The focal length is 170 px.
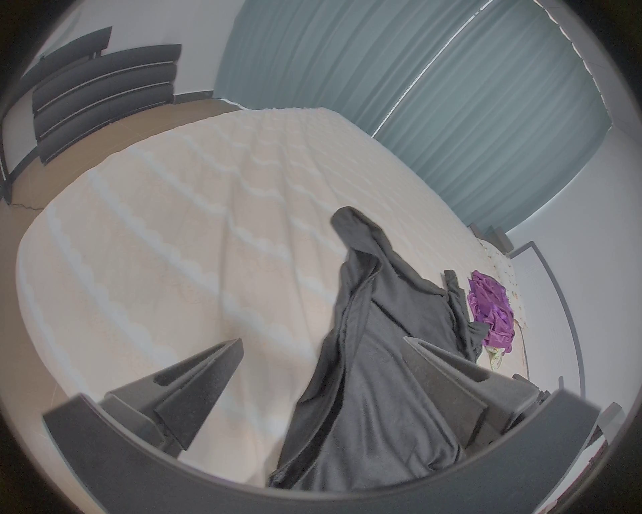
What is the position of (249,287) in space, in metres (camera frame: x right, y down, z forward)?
(-0.069, 0.030, 0.161)

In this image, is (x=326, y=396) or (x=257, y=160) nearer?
(x=326, y=396)

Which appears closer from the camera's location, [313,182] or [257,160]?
[257,160]

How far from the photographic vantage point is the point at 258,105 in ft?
4.153

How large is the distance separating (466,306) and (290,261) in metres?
0.470

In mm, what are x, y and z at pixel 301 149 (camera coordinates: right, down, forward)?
(-44, -249, 364)

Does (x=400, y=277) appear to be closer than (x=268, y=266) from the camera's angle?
No

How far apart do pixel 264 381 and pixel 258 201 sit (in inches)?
8.22

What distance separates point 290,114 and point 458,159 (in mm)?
1403

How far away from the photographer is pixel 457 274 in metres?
0.471

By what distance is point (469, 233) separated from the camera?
3.479 ft

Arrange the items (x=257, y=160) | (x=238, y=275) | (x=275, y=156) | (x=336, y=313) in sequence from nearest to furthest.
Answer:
(x=238, y=275), (x=336, y=313), (x=257, y=160), (x=275, y=156)

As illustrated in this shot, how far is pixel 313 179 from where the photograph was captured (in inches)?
12.39

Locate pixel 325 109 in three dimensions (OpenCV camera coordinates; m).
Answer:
(0.030, -0.862, 0.830)

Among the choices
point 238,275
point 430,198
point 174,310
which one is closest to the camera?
point 174,310

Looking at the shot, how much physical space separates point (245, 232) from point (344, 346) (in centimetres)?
16.5

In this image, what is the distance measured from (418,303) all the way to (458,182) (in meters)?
1.581

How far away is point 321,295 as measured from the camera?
19.3cm

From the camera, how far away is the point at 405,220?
43.9 centimetres

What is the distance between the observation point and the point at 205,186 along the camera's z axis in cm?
19.2

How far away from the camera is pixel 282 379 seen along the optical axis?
12.8cm

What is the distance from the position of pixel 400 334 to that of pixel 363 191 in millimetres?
323

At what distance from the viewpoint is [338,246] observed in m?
0.249
